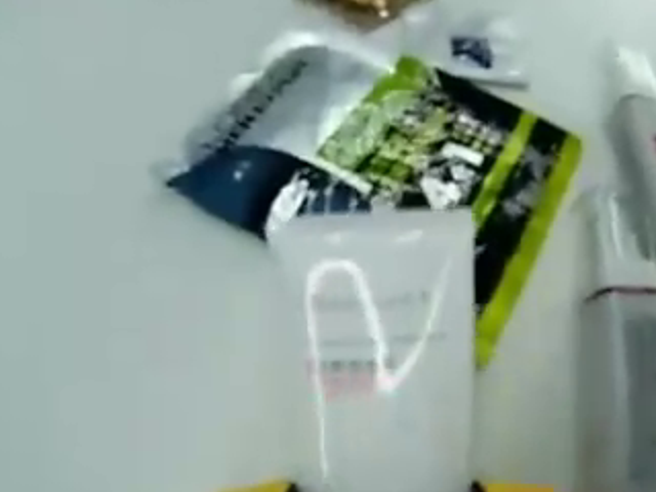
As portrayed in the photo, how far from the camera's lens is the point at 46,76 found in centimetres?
24.3

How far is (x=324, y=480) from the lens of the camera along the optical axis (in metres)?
0.10

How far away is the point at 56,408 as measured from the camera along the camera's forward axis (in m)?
0.15

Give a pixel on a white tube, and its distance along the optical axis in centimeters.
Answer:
(374, 411), 10.4 centimeters

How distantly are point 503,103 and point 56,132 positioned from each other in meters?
0.24

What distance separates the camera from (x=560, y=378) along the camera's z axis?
13.5 cm

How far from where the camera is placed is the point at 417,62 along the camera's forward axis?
0.651 feet

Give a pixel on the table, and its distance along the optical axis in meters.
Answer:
(9, 267), 0.181 meters

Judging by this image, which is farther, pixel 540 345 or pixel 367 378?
pixel 540 345

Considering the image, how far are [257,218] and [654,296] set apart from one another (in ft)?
0.48

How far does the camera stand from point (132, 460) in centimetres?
13.9

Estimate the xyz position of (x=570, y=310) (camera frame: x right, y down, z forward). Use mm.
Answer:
(91, 23, 145)

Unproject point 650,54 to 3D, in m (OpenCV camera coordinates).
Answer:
(0.200, -0.129, 0.202)

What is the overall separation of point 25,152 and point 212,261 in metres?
0.16

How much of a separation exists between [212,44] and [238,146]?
0.09 m

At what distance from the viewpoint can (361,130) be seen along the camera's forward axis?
180 millimetres

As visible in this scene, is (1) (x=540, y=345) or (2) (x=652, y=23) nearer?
(1) (x=540, y=345)

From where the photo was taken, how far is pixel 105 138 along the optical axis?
8.10 inches

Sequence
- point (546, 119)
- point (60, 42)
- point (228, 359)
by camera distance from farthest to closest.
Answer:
point (60, 42), point (546, 119), point (228, 359)
